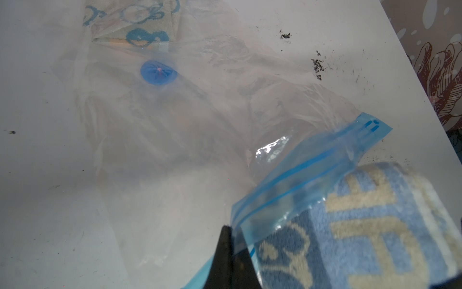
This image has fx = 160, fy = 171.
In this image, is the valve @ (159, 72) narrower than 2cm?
No.
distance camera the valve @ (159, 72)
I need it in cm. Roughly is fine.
About 27cm.
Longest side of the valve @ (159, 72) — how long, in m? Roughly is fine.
About 0.05m.
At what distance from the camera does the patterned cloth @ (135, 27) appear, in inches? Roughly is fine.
About 11in.
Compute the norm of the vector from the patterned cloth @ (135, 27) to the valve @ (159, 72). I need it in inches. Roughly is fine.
About 4in.
